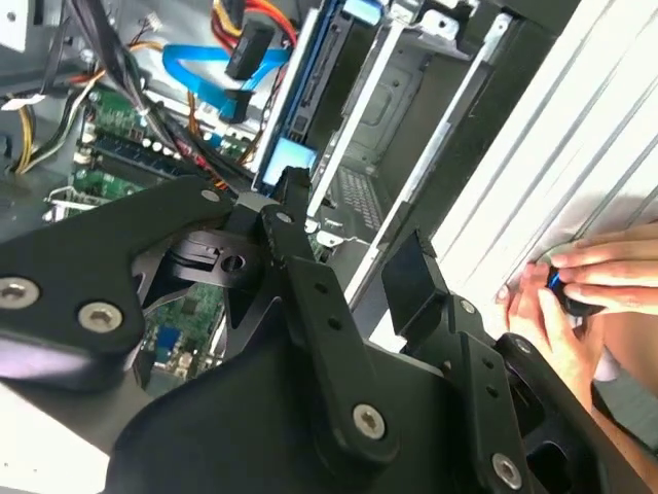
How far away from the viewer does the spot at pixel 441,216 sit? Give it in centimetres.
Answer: 21.5
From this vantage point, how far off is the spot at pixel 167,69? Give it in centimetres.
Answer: 19.4
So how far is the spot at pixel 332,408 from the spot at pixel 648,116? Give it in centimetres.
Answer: 44.5
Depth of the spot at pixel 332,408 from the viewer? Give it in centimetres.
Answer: 6.1
